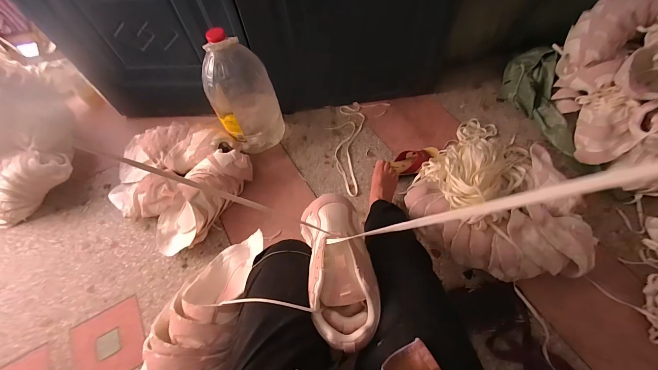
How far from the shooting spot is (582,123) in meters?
0.941

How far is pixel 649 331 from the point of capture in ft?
2.405

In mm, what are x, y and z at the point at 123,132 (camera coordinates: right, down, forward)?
(-844, -216, 1194)

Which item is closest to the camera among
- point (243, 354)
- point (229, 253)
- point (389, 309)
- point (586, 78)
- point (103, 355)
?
point (243, 354)

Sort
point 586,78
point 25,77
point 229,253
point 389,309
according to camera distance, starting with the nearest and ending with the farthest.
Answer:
point 389,309
point 229,253
point 586,78
point 25,77

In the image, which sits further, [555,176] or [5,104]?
[5,104]

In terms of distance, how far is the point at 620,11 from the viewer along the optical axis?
0.870 m

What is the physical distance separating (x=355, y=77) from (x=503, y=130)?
1.904ft

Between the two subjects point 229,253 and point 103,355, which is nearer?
point 229,253

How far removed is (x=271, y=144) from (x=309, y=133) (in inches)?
5.80

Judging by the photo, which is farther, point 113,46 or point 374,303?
point 113,46

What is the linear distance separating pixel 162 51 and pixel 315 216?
835 mm

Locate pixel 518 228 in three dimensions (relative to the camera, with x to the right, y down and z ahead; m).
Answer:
(0.472, 0.109, 0.722)

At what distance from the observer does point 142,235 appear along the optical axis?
0.930m

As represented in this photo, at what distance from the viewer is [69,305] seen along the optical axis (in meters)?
0.833

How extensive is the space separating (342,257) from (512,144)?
2.980 feet

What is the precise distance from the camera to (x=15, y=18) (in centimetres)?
115.8

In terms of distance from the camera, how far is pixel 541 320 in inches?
29.46

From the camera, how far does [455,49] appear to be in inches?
39.73

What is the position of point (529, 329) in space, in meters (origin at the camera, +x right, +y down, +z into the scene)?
(0.512, 0.369, 0.740)

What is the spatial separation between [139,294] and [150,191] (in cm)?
29.8

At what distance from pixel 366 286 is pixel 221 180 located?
0.625 m

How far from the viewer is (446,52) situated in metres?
1.015
